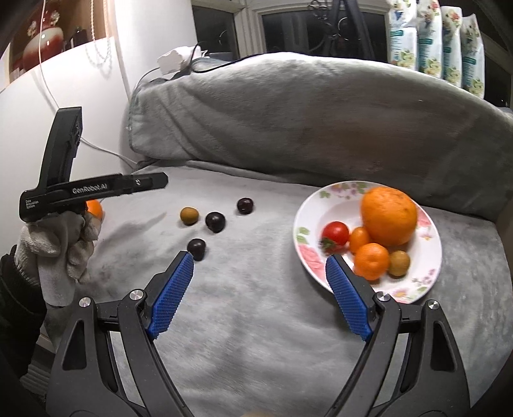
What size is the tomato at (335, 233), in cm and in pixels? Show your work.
True span ≈ 3.5 cm
Edges: (327, 252), (341, 222)
Apparent span = √((341 - 327)² + (252 - 222)²) = 33 px
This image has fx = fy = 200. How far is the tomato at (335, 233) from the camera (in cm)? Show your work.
Distance = focal length × true span / apparent span = 200 × 3.5 / 33 = 21.2 cm
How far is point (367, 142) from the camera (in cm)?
22.4
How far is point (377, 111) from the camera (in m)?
0.194
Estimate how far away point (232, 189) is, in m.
0.330
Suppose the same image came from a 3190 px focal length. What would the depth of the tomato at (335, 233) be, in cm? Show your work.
Distance = focal length × true span / apparent span = 3190 × 3.5 / 33 = 338.3 cm
